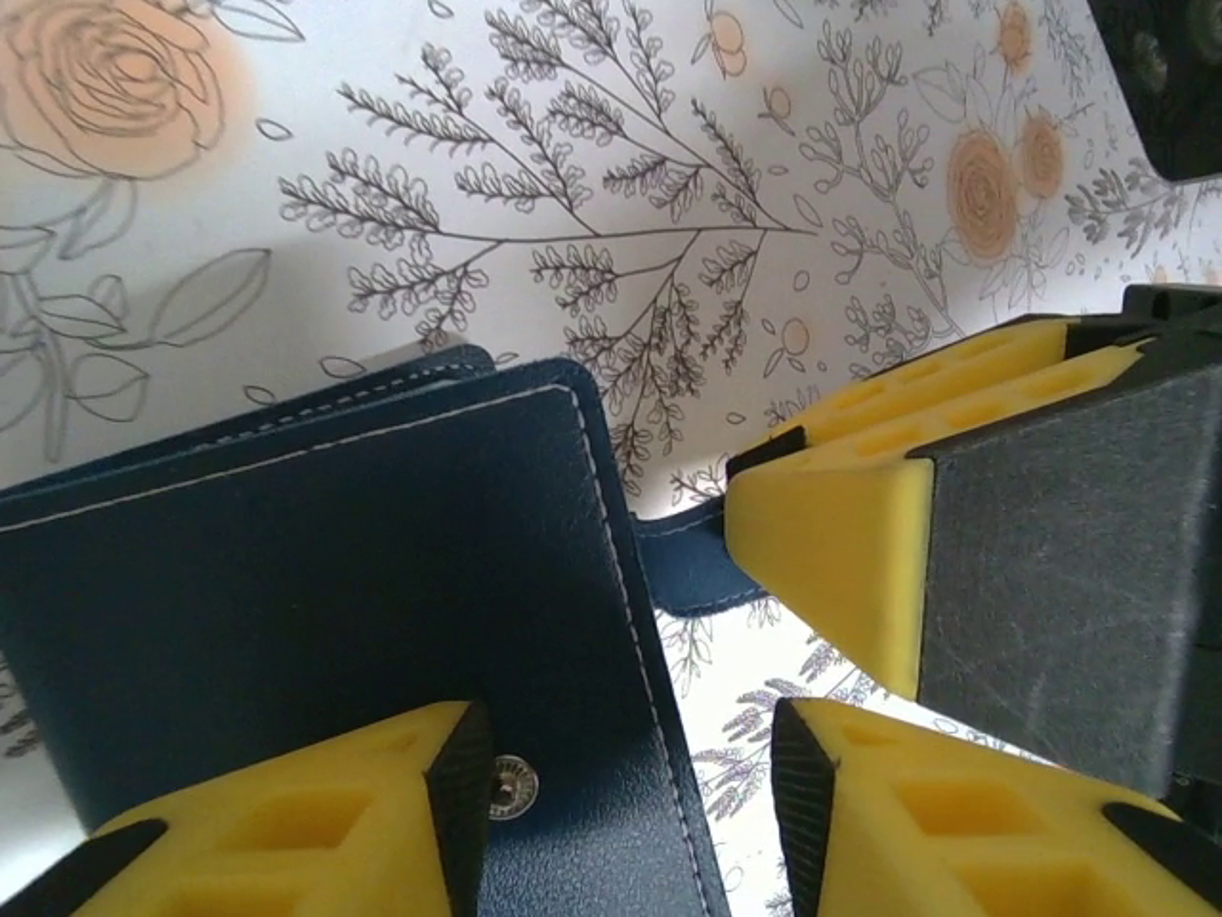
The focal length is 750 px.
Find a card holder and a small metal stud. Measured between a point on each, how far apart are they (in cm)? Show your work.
Card holder: at (226, 597), depth ≈ 8.9 cm
Small metal stud: at (516, 782), depth ≈ 10.1 cm
Offset across the image ≈ 4.3 cm
Depth offset = 10.1 - 8.9 = 1.2 cm
Total distance = sqrt(offset across the image^2 + depth offset^2) = sqrt(4.3^2 + 1.2^2) = 4.5 cm
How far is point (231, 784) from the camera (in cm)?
6.9
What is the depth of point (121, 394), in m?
0.103
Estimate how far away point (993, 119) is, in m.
0.228
